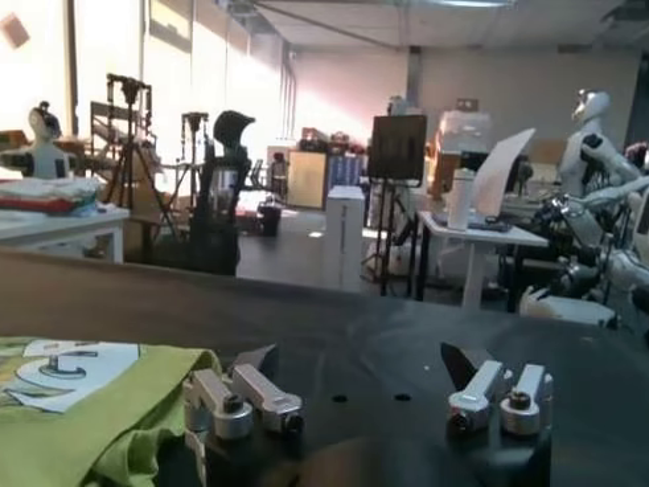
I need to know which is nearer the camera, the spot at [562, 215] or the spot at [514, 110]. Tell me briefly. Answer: Closer: the spot at [562, 215]
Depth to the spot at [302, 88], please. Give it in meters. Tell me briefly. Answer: The depth is 7.1 meters.
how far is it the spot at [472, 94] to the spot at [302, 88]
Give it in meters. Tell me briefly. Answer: Straight line: 2.8 meters.
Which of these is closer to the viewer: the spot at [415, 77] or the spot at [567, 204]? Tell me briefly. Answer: The spot at [567, 204].
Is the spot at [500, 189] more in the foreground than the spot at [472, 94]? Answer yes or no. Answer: yes
